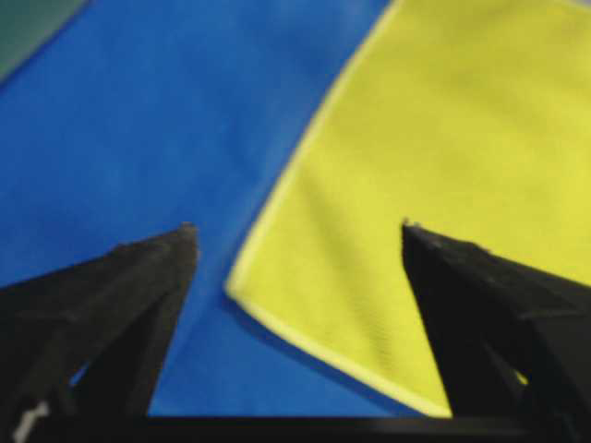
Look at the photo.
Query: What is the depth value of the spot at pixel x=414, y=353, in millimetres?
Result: The camera is 277 mm from the spot at pixel x=414, y=353.
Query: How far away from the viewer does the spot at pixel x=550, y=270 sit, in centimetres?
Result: Close to 30 cm.
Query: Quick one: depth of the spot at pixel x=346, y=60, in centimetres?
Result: 37 cm or so.
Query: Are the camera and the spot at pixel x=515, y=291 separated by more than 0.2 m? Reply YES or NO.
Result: NO
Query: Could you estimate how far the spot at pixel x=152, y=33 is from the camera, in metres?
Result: Approximately 0.37 m.
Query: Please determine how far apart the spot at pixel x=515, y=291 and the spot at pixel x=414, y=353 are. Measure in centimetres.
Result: I'd say 19 cm.
